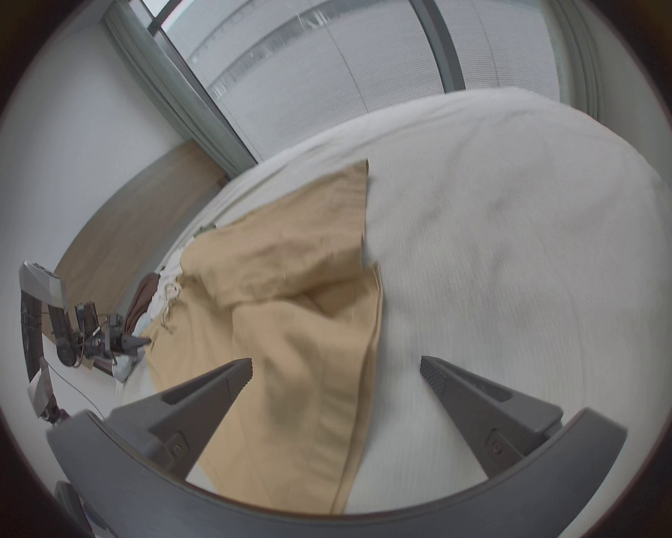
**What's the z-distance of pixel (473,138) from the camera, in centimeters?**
20.8 cm

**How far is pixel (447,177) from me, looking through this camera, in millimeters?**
179 mm

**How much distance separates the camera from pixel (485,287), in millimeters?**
97 mm

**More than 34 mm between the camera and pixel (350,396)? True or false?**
true

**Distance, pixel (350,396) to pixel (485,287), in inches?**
4.2 in

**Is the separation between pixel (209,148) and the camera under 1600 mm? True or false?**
true

